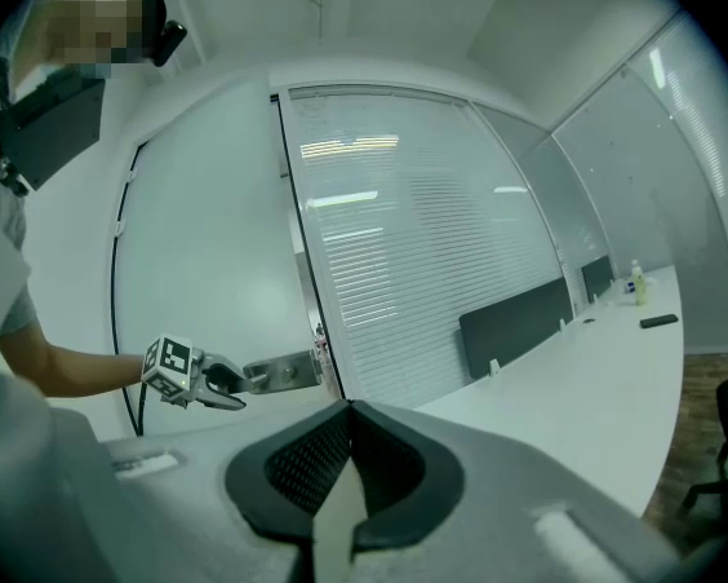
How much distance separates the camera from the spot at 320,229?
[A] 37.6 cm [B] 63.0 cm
[B] 63.0 cm

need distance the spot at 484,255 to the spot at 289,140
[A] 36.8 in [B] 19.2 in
[A] 36.8 in

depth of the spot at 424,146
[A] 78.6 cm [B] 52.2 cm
[A] 78.6 cm

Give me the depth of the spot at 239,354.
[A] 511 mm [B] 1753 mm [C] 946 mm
[A] 511 mm

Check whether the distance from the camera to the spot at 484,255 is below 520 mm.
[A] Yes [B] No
[B] No

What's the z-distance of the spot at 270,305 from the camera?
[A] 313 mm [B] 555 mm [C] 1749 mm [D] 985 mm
[B] 555 mm

